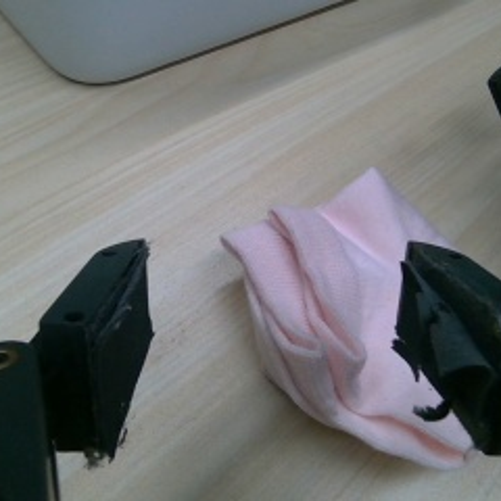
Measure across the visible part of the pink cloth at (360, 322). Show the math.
Actual size: about 9.0 cm
Endpoints: (323, 205), (403, 455)
Size in the image = sqrt((403 - 323)^2 + (455 - 205)^2) = 262 px
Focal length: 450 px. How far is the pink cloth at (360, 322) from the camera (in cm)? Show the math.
Distance from the camera = focal length * actual size / size in the image = 450 * 9.0 / 262 = 15.5 cm
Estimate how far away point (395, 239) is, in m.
0.165
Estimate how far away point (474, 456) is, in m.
0.143
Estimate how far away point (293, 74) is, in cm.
25.0
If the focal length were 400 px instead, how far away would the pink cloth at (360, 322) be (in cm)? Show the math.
Distance from the camera = focal length * actual size / size in the image = 400 * 9.0 / 262 = 13.7 cm
